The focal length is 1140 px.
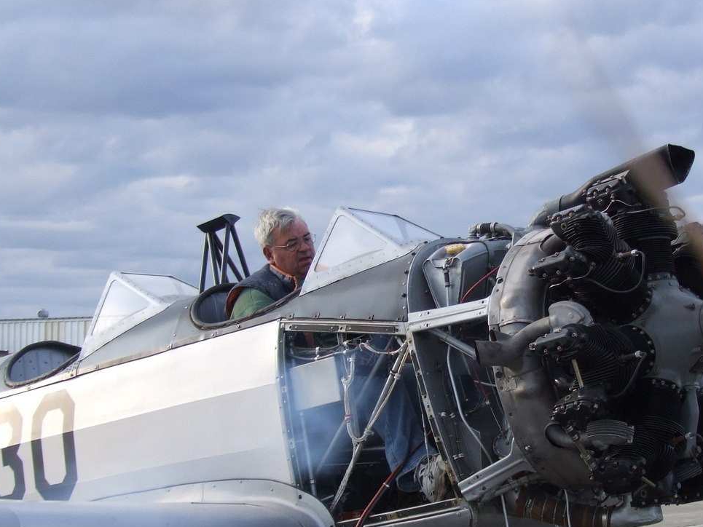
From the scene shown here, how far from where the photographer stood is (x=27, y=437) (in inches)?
245

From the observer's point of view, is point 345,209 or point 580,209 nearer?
point 580,209

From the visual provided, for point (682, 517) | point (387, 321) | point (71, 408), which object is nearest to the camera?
point (387, 321)

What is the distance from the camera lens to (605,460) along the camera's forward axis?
400 centimetres

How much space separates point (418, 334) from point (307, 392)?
66 centimetres

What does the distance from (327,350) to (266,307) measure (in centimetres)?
54

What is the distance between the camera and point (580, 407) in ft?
13.1

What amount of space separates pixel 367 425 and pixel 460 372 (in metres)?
0.49

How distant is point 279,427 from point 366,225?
999 mm

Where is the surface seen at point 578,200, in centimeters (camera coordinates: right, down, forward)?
(87, -24, 433)

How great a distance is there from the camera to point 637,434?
13.3ft

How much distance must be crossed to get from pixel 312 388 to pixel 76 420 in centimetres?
151

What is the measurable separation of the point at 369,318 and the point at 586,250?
121 cm

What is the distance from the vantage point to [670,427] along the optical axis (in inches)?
161

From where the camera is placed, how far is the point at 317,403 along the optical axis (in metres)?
5.06

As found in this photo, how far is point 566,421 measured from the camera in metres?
4.03

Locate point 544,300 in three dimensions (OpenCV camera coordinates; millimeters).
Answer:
(712, 137, 4182)

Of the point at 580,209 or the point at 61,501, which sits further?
the point at 61,501

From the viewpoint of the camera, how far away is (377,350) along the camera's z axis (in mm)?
4930

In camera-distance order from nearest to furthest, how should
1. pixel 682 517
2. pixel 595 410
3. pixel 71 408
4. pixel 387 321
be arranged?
pixel 595 410 < pixel 387 321 < pixel 71 408 < pixel 682 517

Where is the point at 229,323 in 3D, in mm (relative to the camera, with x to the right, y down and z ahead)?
(-572, 289, 5521)

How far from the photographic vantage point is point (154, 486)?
215 inches

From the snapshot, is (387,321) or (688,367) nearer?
(688,367)
